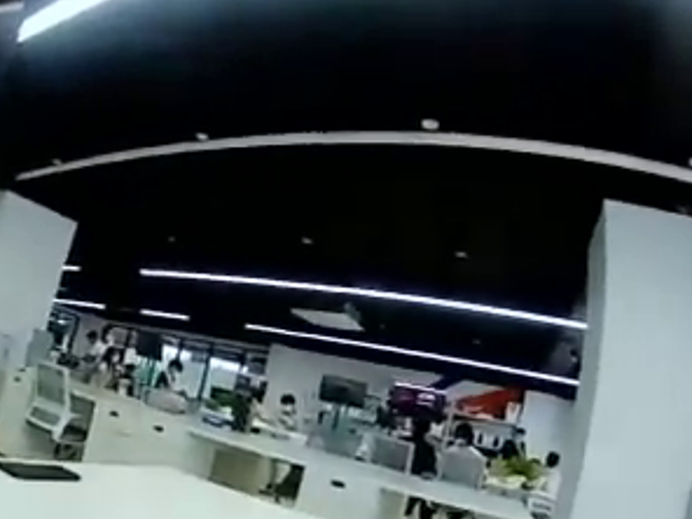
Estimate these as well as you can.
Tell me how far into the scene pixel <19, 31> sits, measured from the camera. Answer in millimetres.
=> That's 725mm.
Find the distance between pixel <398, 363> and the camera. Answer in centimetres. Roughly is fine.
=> It's 458cm away.
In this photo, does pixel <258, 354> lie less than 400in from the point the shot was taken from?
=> Yes.
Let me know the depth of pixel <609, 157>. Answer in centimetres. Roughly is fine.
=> Maybe 230cm.
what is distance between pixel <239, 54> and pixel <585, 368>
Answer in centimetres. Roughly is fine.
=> About 255cm, straight-line.
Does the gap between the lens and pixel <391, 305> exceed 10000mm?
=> No.
